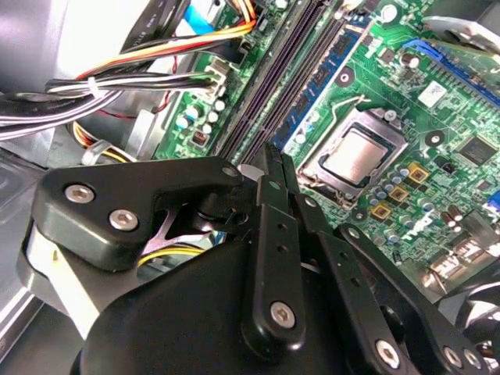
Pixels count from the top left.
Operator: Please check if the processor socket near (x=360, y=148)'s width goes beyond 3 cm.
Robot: yes
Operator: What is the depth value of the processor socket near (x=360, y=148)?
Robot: roughly 0.202 m
